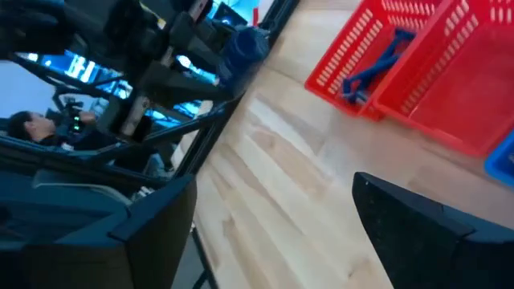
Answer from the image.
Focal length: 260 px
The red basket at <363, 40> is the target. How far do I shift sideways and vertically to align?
143 mm right / 64 mm up
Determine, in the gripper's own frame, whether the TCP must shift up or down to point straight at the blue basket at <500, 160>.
down
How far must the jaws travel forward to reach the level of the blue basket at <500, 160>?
approximately 80 mm
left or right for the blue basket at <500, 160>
right
